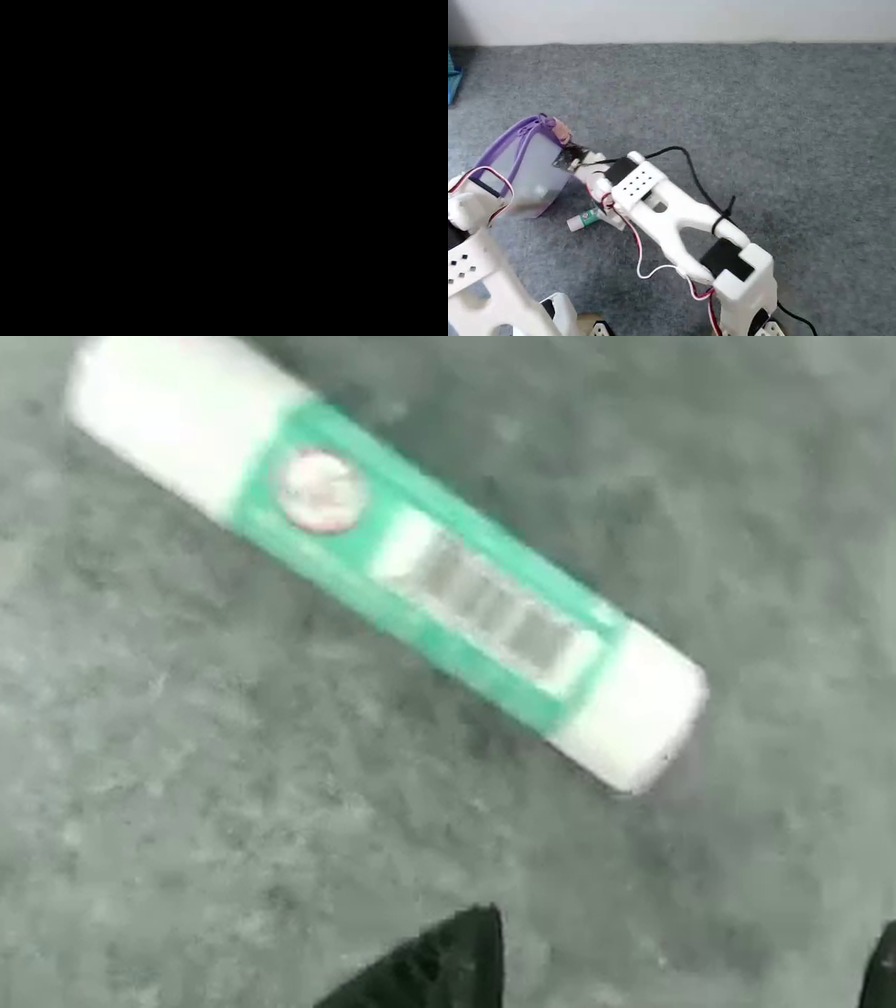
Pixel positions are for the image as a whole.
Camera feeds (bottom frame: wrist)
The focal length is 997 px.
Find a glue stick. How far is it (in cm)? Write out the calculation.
Pixel: (386, 560)
Endpoints: (342, 599), (427, 478)
Size in the image = sqrt((427 - 342)^2 + (599 - 478)^2) = 148 px
Real size ≈ 1.8 cm
Depth = focal length * real size / size in the image = 997 * 1.8 / 148 = 12.1 cm
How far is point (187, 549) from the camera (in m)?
0.136
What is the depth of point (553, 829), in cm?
15.1
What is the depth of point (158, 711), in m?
0.143
